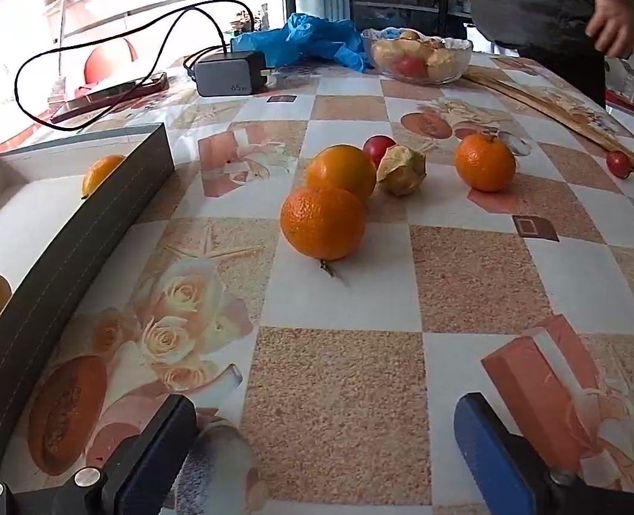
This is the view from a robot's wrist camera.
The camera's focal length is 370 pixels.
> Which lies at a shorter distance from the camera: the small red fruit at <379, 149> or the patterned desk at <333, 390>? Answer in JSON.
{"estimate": "patterned desk"}
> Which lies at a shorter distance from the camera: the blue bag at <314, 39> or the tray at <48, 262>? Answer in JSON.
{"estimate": "tray"}
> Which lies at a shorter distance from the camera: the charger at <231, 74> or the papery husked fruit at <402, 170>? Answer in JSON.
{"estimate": "papery husked fruit"}
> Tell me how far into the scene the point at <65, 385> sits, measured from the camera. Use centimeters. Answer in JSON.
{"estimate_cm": 12.0}
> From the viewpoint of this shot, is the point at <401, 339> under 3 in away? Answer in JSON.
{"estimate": false}
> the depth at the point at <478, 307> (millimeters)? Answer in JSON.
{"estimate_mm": 143}
